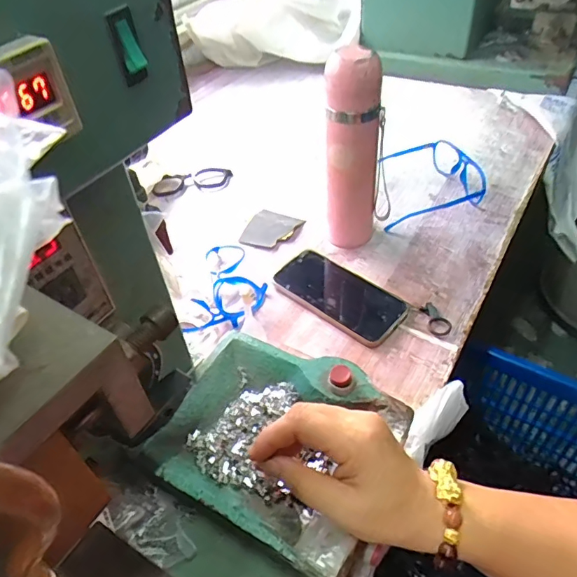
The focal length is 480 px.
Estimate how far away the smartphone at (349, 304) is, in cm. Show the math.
Opposite edges: (288, 262), (394, 330)
Physical span across the line of sight ~ 15.0 cm
Span in pixels = sqrt((394 - 288)**2 + (330 - 262)**2) = 126 px
Distance from the camera = focal length * physical span / span in pixels = 480 * 15.0 / 126 = 57.1 cm
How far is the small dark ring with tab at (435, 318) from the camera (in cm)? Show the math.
Opposite edges: (420, 306), (448, 334)
Physical span across the line of sight ~ 4.5 cm
Span in pixels = sqrt((448 - 420)**2 + (334 - 306)**2) = 40 px
Distance from the camera = focal length * physical span / span in pixels = 480 * 4.5 / 40 = 54.0 cm
